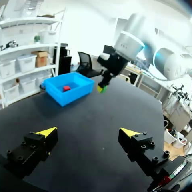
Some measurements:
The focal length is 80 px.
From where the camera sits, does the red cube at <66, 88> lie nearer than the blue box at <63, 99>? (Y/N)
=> N
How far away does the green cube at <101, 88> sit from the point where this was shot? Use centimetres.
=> 34.7
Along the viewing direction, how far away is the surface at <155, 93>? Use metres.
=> 2.463
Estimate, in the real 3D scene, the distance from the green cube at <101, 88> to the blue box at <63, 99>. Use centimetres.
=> 16.3
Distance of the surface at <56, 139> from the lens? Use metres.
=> 0.092
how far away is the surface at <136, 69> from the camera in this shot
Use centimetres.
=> 242.8
